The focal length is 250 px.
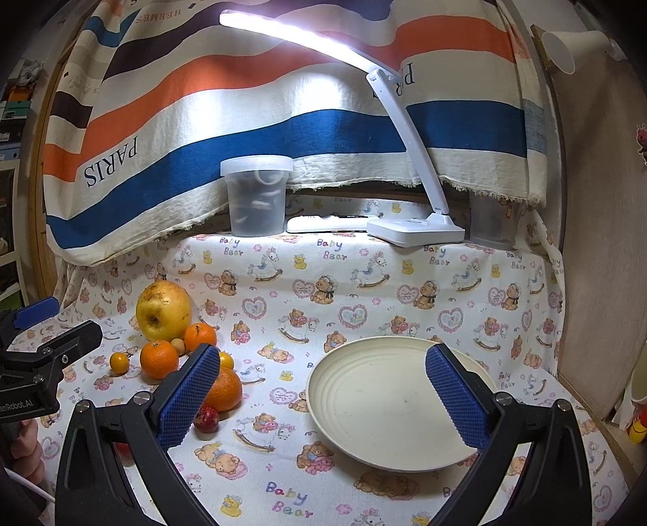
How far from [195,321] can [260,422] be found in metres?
0.209

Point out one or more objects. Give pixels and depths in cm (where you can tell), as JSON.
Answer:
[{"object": "big yellow pomelo", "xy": [163, 310], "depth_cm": 27.0}, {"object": "cream plate", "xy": [388, 401], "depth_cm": 22.0}, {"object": "wooden panel", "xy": [599, 243]}]

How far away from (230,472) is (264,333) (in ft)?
0.665

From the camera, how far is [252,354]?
0.998 ft

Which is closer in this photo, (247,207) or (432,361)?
(432,361)

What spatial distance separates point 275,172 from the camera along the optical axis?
0.983ft

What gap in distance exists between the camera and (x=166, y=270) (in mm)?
335

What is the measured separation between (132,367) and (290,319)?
0.763 feet

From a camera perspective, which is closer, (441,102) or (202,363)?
(202,363)

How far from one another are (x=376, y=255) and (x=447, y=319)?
12.8 centimetres

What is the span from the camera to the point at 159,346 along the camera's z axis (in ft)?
0.763

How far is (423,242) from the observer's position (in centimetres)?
28.5

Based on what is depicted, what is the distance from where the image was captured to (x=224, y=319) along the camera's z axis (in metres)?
0.335

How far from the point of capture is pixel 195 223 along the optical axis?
31.3cm

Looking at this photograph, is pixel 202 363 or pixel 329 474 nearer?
pixel 202 363

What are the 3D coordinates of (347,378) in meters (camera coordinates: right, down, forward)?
(0.026, 0.116, 0.257)

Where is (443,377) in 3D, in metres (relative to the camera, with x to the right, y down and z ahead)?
(0.050, 0.043, 0.088)

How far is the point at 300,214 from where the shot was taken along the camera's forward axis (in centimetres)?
40.8
